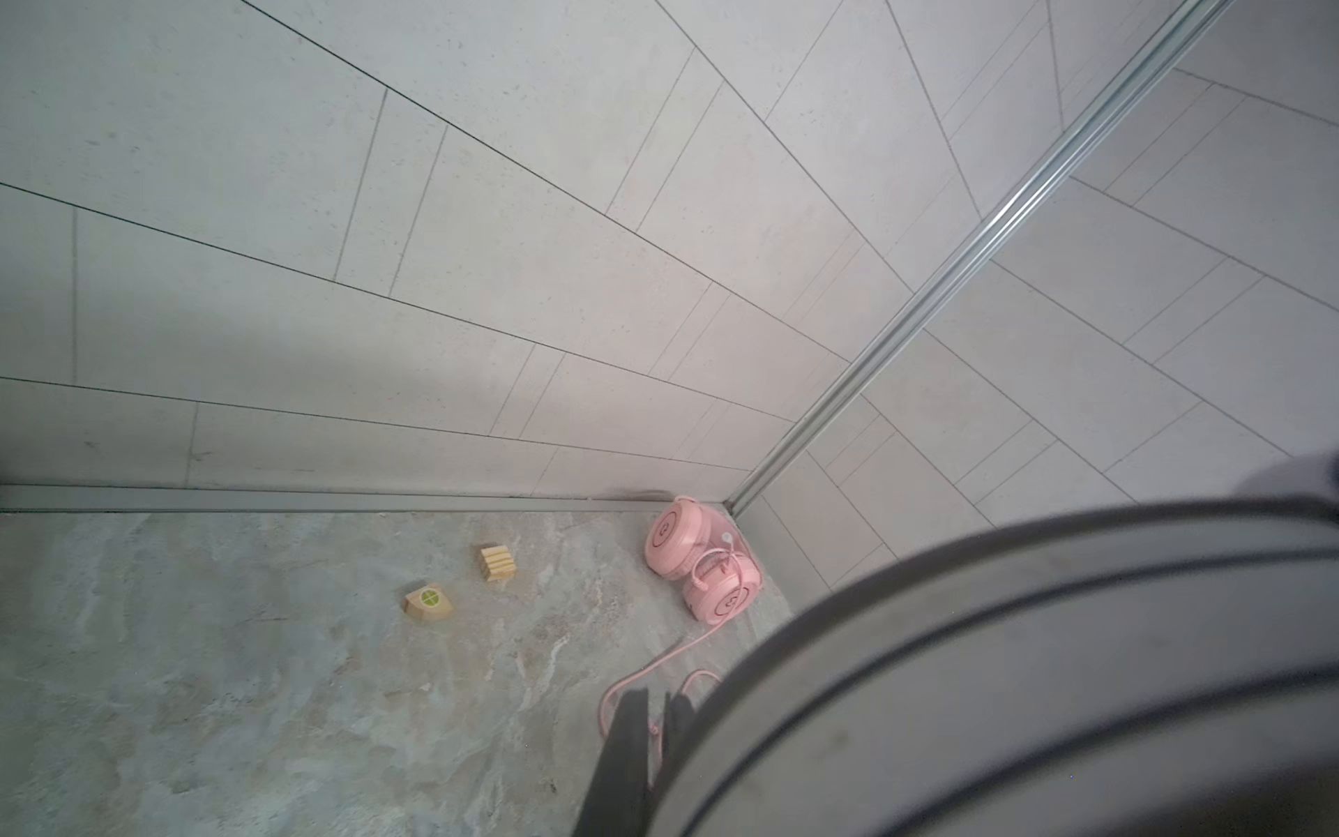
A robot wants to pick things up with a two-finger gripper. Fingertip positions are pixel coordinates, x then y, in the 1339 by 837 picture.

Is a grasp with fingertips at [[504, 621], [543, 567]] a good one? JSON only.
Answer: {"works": false, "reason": "misses"}

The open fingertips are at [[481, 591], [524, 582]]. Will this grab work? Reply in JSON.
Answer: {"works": false, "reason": "slips"}

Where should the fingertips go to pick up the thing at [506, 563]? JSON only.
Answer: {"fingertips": [[471, 586], [513, 550]]}

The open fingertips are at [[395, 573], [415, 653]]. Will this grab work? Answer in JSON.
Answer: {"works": false, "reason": "slips"}

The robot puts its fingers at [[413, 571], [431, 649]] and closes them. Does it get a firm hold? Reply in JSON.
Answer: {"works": true}

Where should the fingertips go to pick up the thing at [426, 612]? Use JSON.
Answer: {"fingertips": [[407, 582], [447, 639]]}

